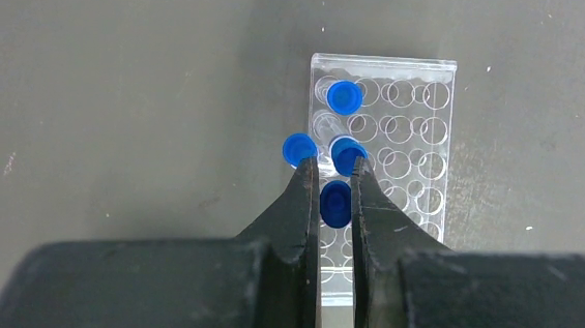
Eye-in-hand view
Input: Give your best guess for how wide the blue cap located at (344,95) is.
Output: 1.5 centimeters or so.
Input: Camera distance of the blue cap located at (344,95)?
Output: Roughly 17.5 centimeters from the viewpoint.
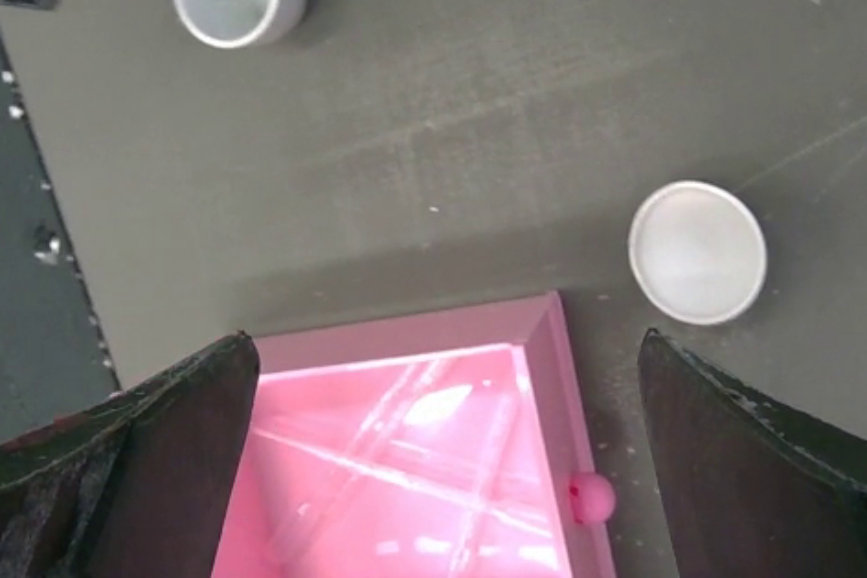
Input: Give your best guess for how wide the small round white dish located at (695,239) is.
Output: 5.2 centimeters or so.
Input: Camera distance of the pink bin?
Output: Roughly 33.2 centimeters from the viewpoint.
